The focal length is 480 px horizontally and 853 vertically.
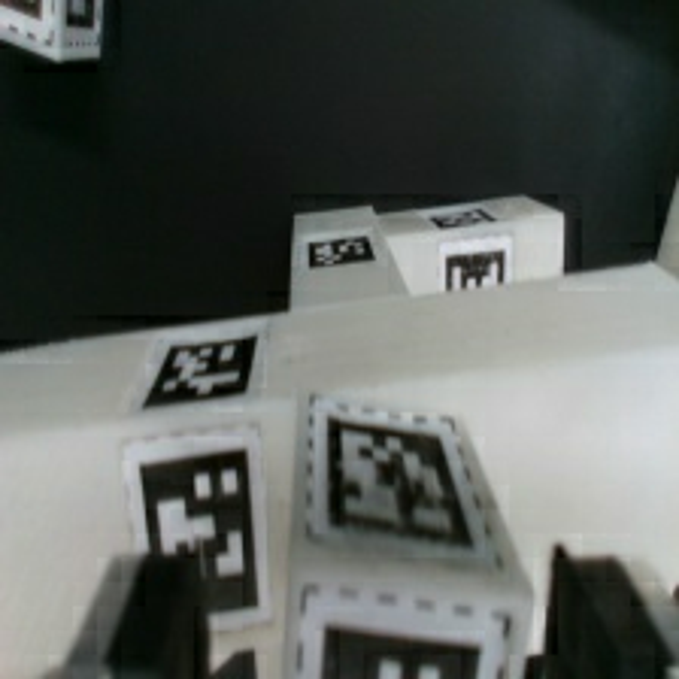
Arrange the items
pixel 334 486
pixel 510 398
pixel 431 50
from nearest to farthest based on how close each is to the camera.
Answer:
pixel 334 486, pixel 510 398, pixel 431 50

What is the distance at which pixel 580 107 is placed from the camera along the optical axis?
0.182 metres

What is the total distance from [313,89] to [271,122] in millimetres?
17

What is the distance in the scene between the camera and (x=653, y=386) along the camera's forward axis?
0.312 feet

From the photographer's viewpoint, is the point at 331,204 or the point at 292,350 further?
the point at 331,204

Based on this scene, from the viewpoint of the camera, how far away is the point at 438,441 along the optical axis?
0.271 feet

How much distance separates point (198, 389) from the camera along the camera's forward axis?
0.316ft

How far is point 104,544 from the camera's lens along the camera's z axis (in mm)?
93

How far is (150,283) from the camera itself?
0.182 meters

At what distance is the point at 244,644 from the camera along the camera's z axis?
3.91 inches

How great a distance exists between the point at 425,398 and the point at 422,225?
0.083 m

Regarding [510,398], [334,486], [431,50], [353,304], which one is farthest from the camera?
[431,50]

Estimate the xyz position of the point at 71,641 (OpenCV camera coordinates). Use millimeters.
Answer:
(-55, 35, 96)

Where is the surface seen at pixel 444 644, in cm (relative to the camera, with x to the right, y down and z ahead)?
(1.3, 2.2, 6.1)

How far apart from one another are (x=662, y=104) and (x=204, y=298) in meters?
0.181

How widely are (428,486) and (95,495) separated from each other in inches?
2.48

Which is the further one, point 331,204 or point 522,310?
point 331,204

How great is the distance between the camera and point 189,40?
0.168 metres

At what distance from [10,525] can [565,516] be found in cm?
10.9

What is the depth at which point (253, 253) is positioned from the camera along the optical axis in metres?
0.183

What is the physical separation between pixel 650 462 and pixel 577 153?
0.106 metres

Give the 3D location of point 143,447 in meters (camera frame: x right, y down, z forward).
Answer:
(-0.038, 0.012, 0.090)

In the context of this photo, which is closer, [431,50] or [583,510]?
[583,510]
